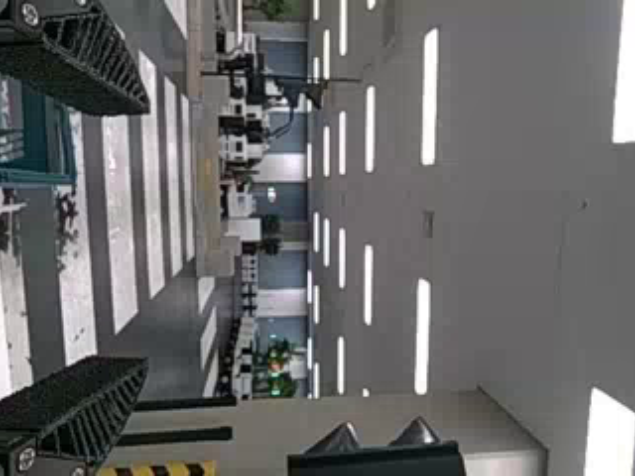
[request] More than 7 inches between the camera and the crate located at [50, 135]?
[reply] Yep
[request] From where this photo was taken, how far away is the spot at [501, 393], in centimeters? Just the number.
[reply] 299.4
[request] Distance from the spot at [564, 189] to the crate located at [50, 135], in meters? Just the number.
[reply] 2.505
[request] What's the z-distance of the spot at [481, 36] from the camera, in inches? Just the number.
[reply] 126.3
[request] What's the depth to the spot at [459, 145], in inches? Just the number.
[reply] 141.2
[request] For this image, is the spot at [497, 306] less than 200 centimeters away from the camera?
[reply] Nope
